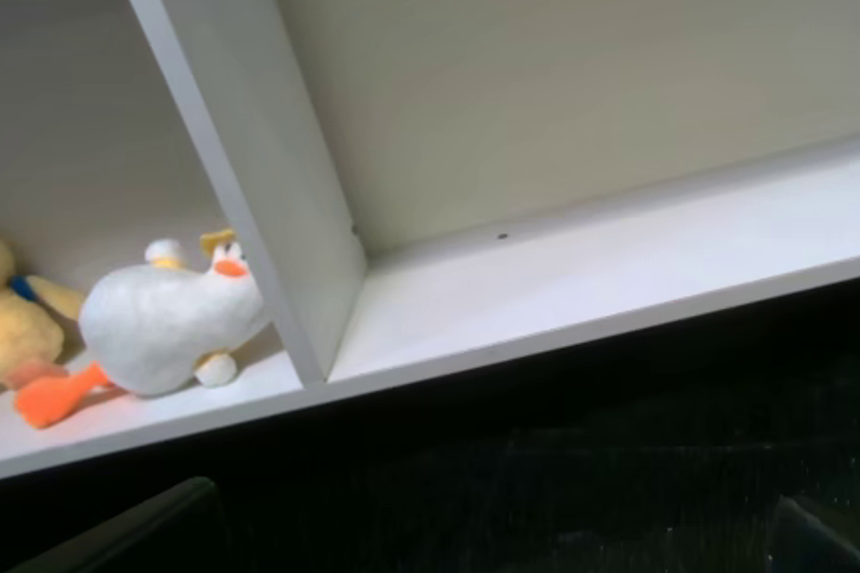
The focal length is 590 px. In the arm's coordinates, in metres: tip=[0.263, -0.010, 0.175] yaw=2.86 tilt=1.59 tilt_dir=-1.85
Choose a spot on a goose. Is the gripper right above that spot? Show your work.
Goose: at (170, 320)
Where the gripper would land: below the image
Gap right in the image ≈ -0.202 m
Gap up in the image ≈ 0.206 m
Image right, in the arm's axes = (cos(yaw), sin(yaw)) = (cos(2.86), sin(2.86)) = (-0.961, 0.278)
Image up, in the arm's axes = (-sin(yaw), cos(yaw)) = (-0.278, -0.961)
Move = gap right × image right + gap up × image up = -0.202 × (-0.961, 0.278) + 0.206 × (-0.278, -0.961) = (0.137, -0.254) m
Goal = tip + move = (0.263, -0.010) + (0.137, -0.254) = (0.400, -0.264) m
Length of the move = √(0.137² + (-0.254)²) = 0.289 m
Lined up (within 0.02 m)? 0.289 ≥ 0.02, so no
